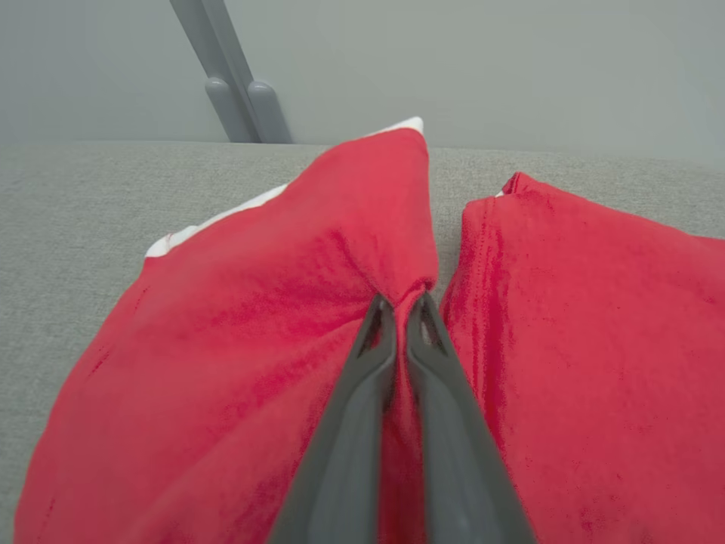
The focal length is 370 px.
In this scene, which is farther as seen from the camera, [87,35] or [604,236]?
[87,35]

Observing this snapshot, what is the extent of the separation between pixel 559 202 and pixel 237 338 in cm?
16.8

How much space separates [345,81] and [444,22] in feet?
0.51

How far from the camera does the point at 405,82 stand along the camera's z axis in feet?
1.66

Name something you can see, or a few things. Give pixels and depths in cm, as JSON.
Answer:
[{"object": "garment", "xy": [244, 324], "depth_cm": 12.9}]

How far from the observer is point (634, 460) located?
5.10 inches

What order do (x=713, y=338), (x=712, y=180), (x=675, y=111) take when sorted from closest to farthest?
(x=713, y=338) < (x=712, y=180) < (x=675, y=111)

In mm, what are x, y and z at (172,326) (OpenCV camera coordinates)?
(-67, 20, 137)

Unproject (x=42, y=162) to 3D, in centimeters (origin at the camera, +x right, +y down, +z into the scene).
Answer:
(-25.2, -8.6, 30.0)

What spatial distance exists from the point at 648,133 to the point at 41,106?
990mm

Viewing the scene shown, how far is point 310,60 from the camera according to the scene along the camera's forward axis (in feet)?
1.65

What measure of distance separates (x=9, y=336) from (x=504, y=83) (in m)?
0.56

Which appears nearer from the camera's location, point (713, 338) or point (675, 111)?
point (713, 338)

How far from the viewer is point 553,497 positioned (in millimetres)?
120

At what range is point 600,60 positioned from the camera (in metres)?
0.44

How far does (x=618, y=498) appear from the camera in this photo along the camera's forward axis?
4.82 inches

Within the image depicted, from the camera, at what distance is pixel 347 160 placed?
13.0 cm

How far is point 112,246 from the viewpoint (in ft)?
0.78
